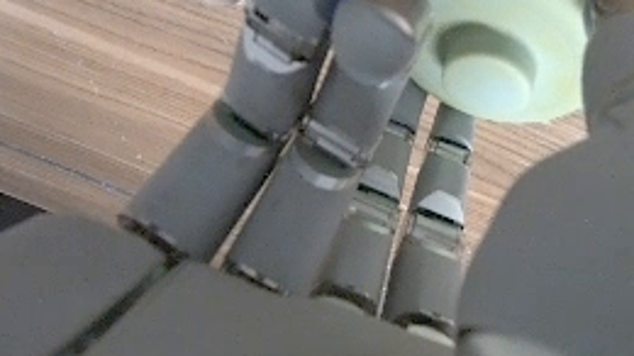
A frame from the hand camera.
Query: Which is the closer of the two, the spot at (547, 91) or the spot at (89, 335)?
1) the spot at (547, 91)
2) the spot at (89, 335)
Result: 2) the spot at (89, 335)
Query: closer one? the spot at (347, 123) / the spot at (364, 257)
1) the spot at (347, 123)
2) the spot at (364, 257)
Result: 1) the spot at (347, 123)
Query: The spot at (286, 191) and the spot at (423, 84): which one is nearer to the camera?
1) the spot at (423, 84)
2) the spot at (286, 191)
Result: 2) the spot at (286, 191)
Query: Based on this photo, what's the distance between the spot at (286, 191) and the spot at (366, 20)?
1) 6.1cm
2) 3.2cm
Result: 2) 3.2cm
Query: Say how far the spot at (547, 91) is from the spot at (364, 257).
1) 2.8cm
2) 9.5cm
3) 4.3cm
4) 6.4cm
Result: 4) 6.4cm
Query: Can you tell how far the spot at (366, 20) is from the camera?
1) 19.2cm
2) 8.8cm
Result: 2) 8.8cm
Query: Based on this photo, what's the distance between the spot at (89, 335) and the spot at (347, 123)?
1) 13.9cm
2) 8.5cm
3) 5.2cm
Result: 3) 5.2cm
